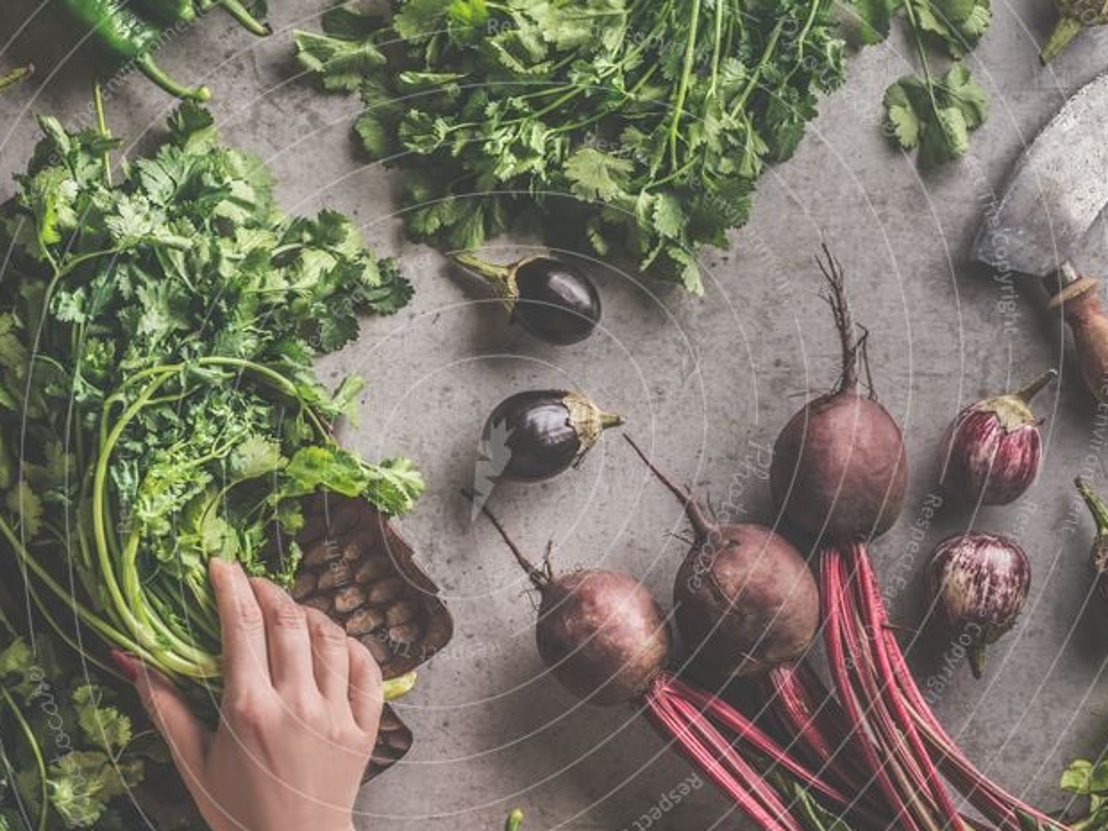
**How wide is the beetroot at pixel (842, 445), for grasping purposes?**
0.060 m

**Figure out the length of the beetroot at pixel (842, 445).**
0.133 m

